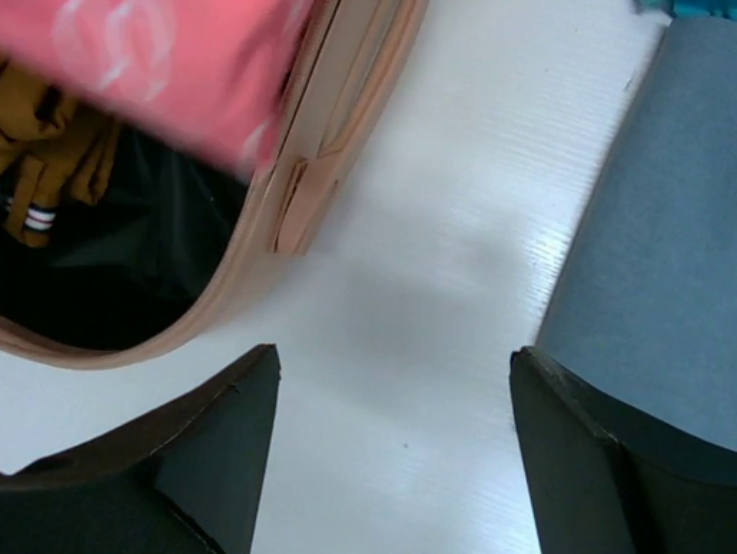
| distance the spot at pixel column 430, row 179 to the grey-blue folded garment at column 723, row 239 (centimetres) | 16 |
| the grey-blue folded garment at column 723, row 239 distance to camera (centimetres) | 28 |
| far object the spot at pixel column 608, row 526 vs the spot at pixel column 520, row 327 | spot at pixel column 520, row 327 |
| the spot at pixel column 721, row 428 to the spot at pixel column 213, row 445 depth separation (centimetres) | 18 |
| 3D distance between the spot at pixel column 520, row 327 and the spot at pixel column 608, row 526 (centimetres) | 25 |
